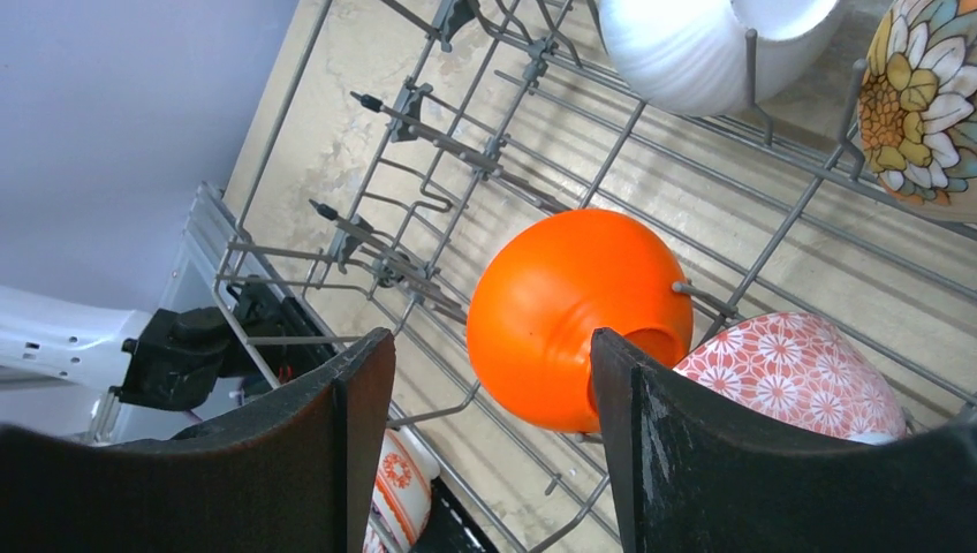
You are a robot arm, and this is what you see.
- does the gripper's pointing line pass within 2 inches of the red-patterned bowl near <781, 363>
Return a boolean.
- False
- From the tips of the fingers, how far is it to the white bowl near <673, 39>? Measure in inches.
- The fingertips are 6.4 inches from the white bowl near <673, 39>.
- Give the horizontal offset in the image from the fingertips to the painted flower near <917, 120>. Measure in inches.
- 5.8 inches to the right.
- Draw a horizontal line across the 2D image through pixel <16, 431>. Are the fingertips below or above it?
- In the 2D image, the fingertips are above pixel <16, 431>.
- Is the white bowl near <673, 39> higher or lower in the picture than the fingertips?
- The white bowl near <673, 39> is higher in the picture.
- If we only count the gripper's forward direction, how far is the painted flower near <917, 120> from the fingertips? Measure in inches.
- 2.8 inches forward.
